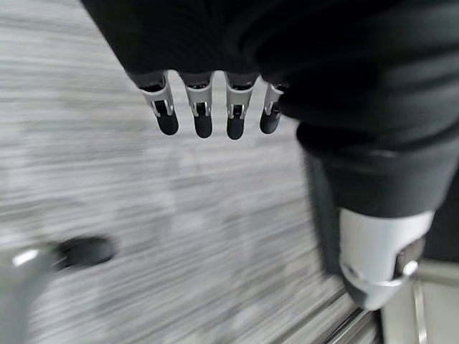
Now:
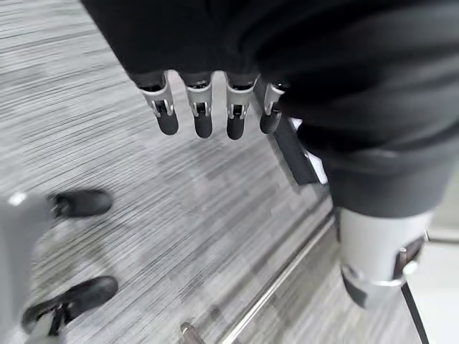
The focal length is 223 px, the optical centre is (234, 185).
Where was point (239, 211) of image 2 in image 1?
[270, 287]
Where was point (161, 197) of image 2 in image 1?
[216, 255]
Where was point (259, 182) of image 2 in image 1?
[292, 263]
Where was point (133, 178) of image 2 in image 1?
[202, 233]
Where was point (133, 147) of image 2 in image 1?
[211, 207]
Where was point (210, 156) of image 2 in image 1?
[262, 230]
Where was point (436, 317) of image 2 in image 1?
out of view
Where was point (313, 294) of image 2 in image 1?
out of view
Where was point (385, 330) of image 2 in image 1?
out of view
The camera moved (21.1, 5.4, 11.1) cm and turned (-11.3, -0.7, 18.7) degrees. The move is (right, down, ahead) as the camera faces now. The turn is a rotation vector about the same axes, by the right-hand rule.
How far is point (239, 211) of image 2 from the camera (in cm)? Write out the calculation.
Same point in image 1: (270, 287)
Lens distortion: small
Without the rotation = (270, 287) rotated by (11.3, 0.7, -18.7) degrees = (293, 223)
Disparity in x = 293 - 239 = 54 px
Pixels from centre = 293 - 234 = 59 px
Depth = (focal length * move right - pixels from centre * move ahead) / disparity = (223 * 21.1 - 59 * 11.1) / 54 = (4705.3 - 654.9) / 54 = 4050.4 / 54 = 75.0 cm
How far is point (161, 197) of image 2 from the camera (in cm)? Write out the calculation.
Same point in image 1: (216, 255)
Lens distortion: small
Without the rotation = (216, 255) rotated by (11.3, 0.7, -18.7) degrees = (235, 211)
Disparity in x = 235 - 161 = 74 px
Pixels from centre = 235 - 234 = 1 px
Depth = (focal length * move right - pixels from centre * move ahead) / disparity = (223 * 21.1 - 1 * 11.1) / 74 = (4705.3 - 11.1) / 74 = 4694.2 / 74 = 63.4 cm
